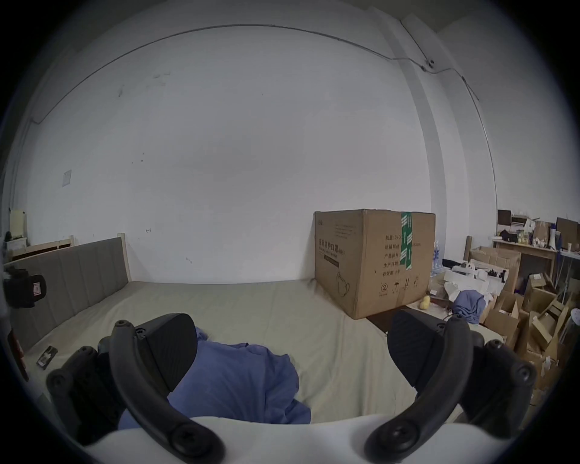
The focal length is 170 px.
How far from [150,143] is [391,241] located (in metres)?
1.726

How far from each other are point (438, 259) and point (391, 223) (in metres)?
1.344

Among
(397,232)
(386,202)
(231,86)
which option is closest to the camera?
(397,232)

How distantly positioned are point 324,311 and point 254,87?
1.640 metres

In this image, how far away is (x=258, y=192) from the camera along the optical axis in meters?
1.150

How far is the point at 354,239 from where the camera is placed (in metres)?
0.718

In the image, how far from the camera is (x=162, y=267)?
104.4cm

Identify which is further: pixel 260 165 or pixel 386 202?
pixel 386 202

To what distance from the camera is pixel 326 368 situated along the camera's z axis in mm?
413

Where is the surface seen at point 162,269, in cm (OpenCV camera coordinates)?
(-95.9, 28.0, 104.4)

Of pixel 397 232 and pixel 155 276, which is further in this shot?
pixel 155 276

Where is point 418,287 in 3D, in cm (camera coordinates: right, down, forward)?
(71.1, 30.3, 74.9)

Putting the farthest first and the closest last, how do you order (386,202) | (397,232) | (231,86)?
1. (386,202)
2. (231,86)
3. (397,232)

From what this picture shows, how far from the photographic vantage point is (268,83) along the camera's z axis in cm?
105.5

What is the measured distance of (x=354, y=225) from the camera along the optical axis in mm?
716

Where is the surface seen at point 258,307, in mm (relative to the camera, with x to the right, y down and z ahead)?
(-158, 384, 812)

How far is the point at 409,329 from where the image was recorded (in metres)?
0.060

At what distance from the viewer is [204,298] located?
875 mm

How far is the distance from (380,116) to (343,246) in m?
1.419

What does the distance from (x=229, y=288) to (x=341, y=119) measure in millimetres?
1562

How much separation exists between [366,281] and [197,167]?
1241mm

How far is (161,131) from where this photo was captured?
94.1 cm
